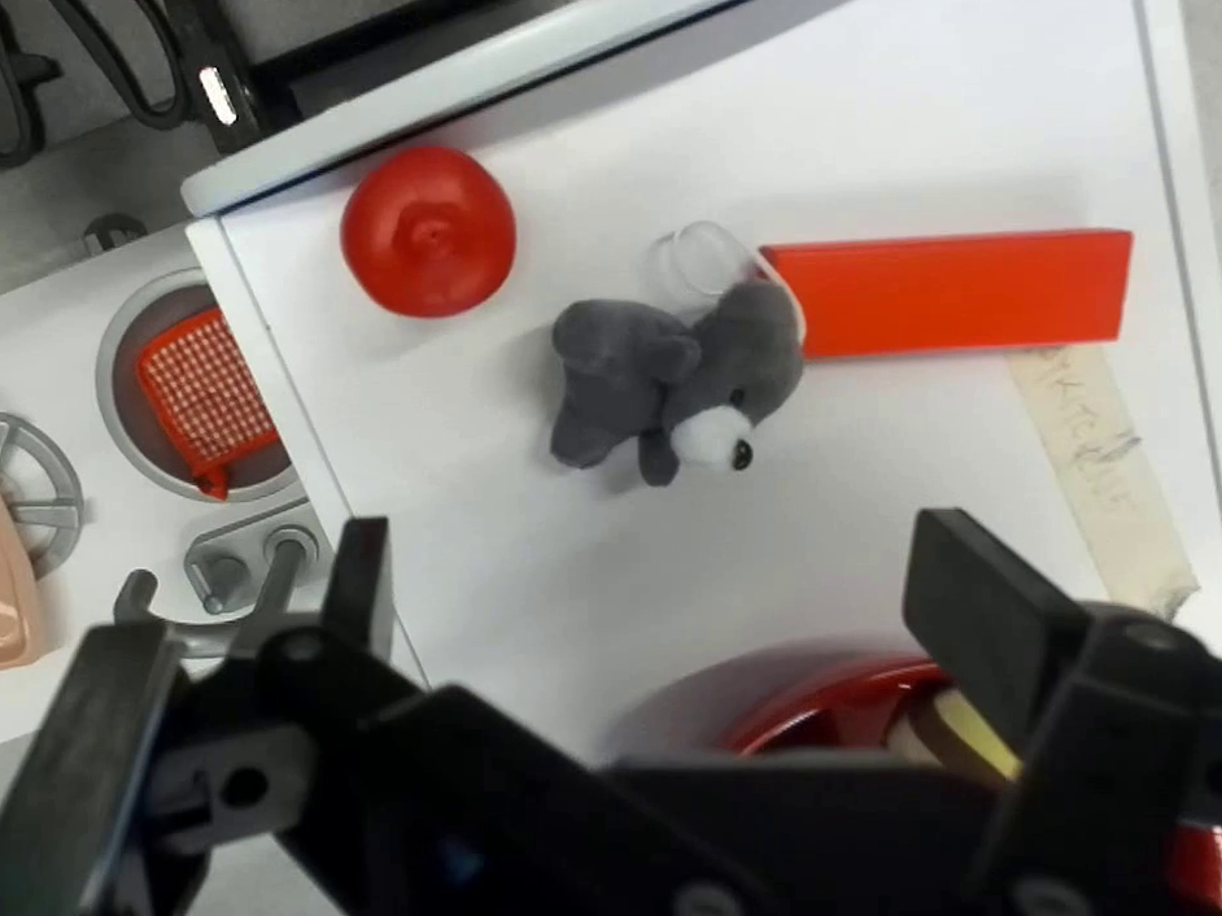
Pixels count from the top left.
### Planning a pinch grasp: is the red pepper narrower than the 0.7 inches finger gap? Reply YES or NO.
NO

### How far are the orange-red block @ x=951, y=293 and the grey plush bear @ x=627, y=376 from each other? In inches, please. Roughly is fine. Don't use digits.
four inches

